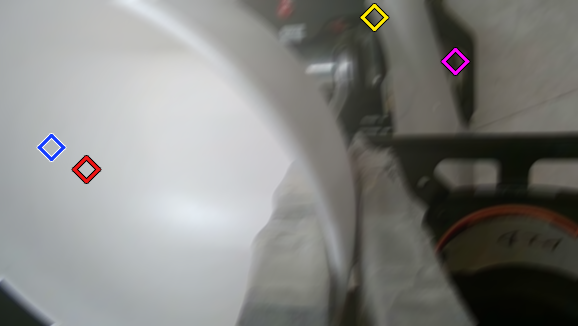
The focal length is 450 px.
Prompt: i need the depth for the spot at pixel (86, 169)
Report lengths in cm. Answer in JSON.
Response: {"answer_cm": 18.9}

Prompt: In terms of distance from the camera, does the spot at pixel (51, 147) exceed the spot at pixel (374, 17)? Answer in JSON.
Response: {"answer": false}

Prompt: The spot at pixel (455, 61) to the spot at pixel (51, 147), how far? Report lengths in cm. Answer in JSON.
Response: {"answer_cm": 70.2}

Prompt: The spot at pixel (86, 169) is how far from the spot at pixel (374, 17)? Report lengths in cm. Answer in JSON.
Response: {"answer_cm": 63.3}

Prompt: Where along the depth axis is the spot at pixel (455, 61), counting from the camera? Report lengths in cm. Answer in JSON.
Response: {"answer_cm": 75.1}

